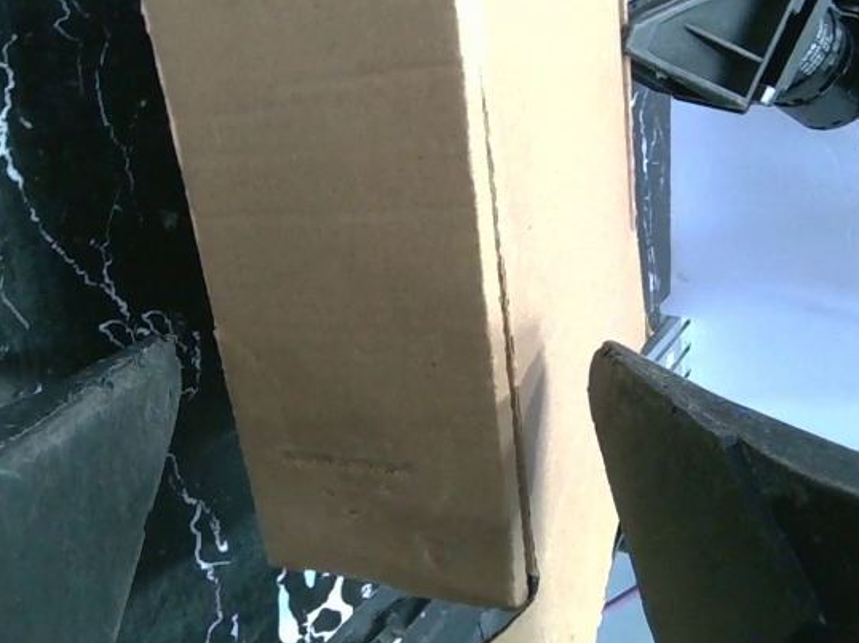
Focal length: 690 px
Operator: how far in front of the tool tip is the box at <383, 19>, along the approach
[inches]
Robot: 0.8 inches
